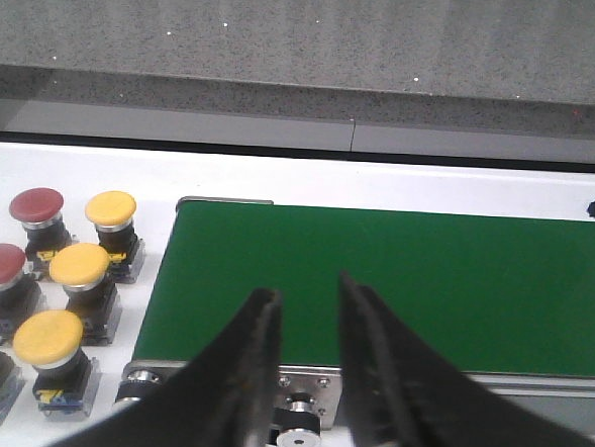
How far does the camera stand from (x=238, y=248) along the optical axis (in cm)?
38.1

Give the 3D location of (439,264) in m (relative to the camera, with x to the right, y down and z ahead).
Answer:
(0.109, 0.031, 0.379)

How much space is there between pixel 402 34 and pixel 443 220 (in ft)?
1.149

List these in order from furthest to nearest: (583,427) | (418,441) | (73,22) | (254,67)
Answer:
(73,22), (254,67), (583,427), (418,441)

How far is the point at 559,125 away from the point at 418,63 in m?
0.173

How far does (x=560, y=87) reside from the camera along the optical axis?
0.570m

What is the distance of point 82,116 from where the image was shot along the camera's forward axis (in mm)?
563

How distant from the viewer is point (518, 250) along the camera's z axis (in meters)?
0.395

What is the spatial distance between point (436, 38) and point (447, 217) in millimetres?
346

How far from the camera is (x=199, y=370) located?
0.077 meters

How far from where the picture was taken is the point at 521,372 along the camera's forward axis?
31.5 cm

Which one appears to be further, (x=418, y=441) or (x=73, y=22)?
(x=73, y=22)

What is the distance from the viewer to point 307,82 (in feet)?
1.739

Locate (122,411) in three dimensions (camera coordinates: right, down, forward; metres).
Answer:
(-0.023, 0.024, 0.067)

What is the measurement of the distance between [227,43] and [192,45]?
4.1 centimetres

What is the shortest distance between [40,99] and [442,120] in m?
0.442

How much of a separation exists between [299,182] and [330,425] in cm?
27.8

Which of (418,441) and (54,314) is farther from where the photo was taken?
(54,314)

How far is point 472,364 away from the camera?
0.315 m

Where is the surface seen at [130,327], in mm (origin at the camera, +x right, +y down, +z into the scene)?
(-134, 83, 409)

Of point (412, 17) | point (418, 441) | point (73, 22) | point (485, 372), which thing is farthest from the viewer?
point (412, 17)

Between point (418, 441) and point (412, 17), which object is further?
point (412, 17)

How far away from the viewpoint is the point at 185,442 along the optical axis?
5.6cm
